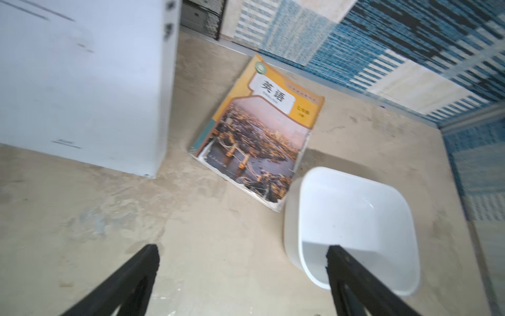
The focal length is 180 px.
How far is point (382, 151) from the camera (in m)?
0.46
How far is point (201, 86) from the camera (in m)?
0.33
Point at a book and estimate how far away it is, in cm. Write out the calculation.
Position in the image: (251, 142)
Endpoints: (221, 103), (301, 155)
Size in pixels = √((301 − 221)² + (155 − 103)²) = 95 px
Actual size ≈ 17.8 cm
Distance from the camera = focal length × actual size / size in pixels = 180 × 17.8 / 95 = 33.7 cm
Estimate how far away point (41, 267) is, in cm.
20.2
